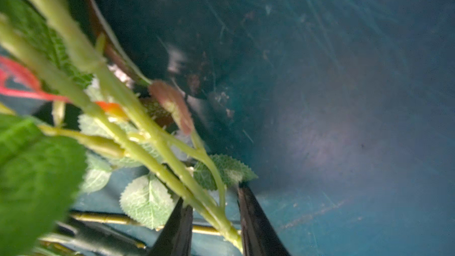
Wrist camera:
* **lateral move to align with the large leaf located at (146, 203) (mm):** left: 36
